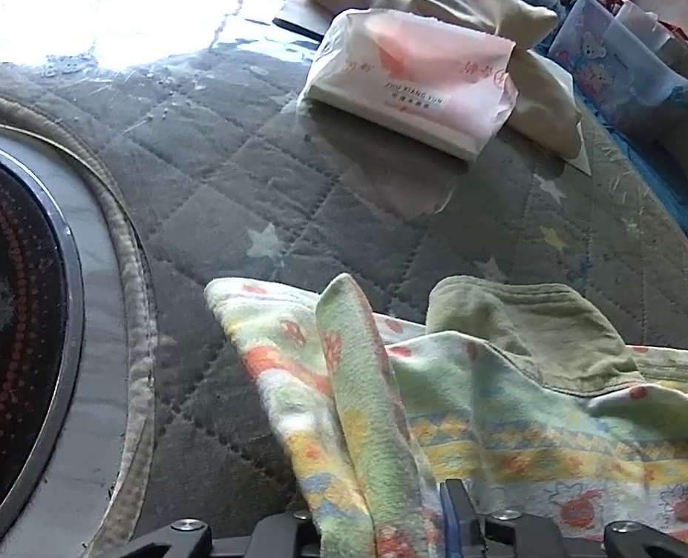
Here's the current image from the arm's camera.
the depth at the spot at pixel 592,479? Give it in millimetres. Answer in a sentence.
The z-distance from the camera to the spot at pixel 592,479 is 191 mm.
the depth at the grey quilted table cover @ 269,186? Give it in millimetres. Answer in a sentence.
The z-distance from the camera to the grey quilted table cover @ 269,186 is 279 mm.
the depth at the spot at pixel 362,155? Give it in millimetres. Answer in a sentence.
The z-distance from the camera to the spot at pixel 362,155 is 323 mm.
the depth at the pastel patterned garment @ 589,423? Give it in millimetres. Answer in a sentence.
The z-distance from the camera to the pastel patterned garment @ 589,423 is 218 mm.
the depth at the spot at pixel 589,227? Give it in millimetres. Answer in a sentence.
The z-distance from the camera to the spot at pixel 589,227 is 376 mm.
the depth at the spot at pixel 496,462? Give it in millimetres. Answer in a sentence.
The z-distance from the camera to the spot at pixel 496,462 is 189 mm.
